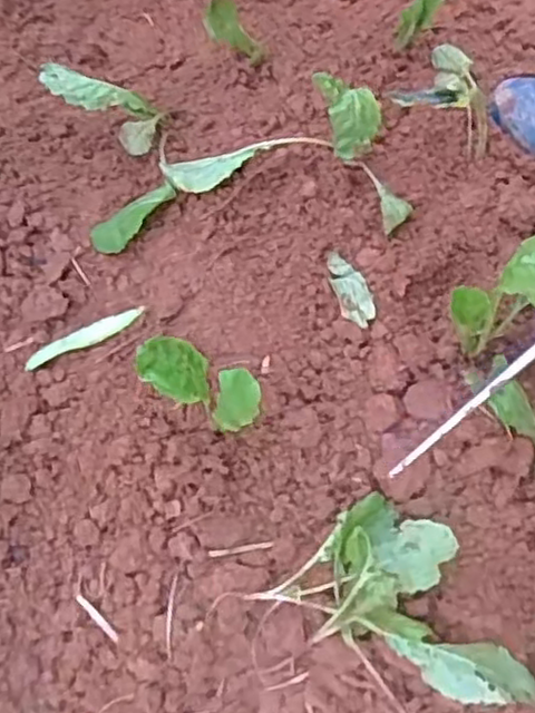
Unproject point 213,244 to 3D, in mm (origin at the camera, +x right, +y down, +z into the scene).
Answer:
(-47, -99, 673)

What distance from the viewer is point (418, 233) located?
648 mm

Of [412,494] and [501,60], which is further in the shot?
[501,60]

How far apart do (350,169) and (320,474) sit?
0.870 ft

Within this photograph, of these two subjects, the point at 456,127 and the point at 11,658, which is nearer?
the point at 11,658

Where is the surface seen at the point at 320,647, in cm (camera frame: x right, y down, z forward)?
(3.5, 19.3, 54.1)

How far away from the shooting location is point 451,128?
675 mm

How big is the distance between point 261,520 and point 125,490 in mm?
105

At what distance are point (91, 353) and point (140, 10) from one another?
1.528 feet

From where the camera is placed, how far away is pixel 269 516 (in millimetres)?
588

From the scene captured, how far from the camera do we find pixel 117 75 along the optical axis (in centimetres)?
83.7

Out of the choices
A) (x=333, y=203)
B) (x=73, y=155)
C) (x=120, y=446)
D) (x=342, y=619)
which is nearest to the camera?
(x=342, y=619)

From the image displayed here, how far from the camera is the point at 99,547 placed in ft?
1.946

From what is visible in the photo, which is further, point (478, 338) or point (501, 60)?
point (501, 60)

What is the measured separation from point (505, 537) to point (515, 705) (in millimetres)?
107

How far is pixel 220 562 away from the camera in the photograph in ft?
1.855

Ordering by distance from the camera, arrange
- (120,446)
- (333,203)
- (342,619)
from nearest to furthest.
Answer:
(342,619) < (120,446) < (333,203)

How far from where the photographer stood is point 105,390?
0.619 meters

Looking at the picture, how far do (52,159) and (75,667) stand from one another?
1.487 feet

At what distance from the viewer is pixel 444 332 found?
0.615 m

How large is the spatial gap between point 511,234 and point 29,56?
59.3cm

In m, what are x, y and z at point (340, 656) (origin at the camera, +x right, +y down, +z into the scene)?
(0.048, 0.197, 0.536)

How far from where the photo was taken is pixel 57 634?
1.880ft
